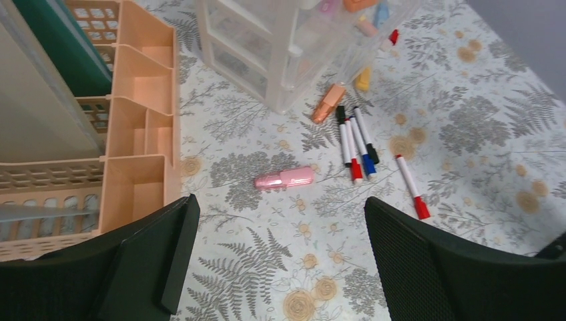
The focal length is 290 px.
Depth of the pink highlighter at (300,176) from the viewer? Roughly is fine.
413 mm
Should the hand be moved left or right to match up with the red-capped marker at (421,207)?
right
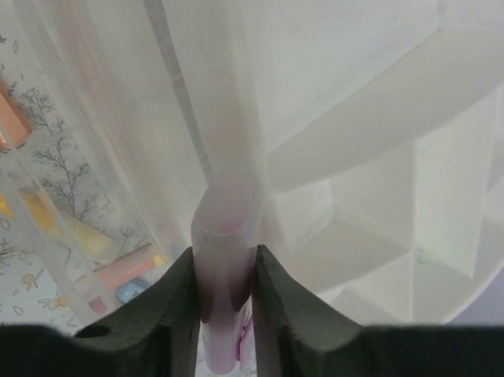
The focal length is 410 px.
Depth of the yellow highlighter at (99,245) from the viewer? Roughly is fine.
363 mm
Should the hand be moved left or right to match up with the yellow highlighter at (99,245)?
left
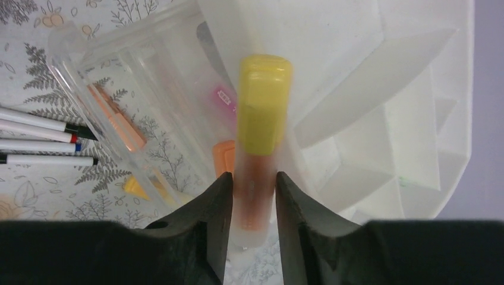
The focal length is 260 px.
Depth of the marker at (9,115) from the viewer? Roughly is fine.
226 mm
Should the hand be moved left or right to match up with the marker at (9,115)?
left
